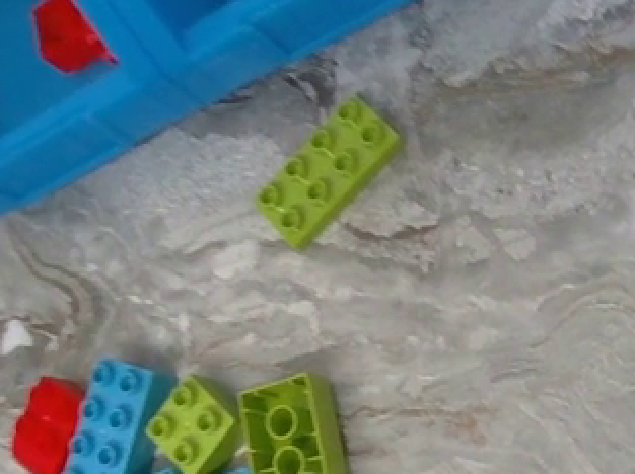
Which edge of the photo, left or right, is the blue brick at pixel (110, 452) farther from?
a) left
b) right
b)
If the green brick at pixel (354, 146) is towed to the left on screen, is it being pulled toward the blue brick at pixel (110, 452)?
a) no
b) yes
b)
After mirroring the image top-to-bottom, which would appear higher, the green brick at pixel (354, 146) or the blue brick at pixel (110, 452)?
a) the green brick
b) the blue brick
b)
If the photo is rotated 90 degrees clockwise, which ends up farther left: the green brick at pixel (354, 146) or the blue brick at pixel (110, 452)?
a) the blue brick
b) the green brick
a)
